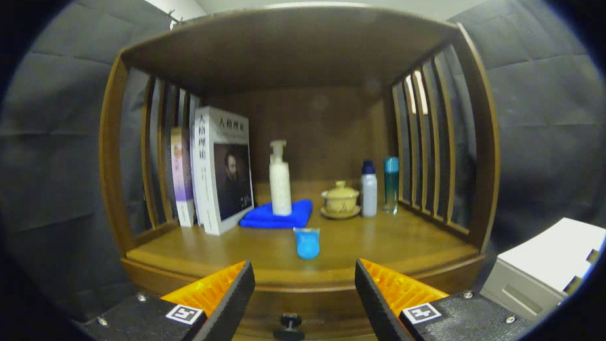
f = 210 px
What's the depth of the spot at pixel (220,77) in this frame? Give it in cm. 41.3 centimeters.
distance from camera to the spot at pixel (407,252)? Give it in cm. 26.0 centimeters.
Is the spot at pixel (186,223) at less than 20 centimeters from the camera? No.
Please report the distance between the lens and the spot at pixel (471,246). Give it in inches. 8.9 inches.
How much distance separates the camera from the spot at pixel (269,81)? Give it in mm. 481 millimeters.
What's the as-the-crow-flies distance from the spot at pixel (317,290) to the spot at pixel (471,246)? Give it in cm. 23.6 centimeters.
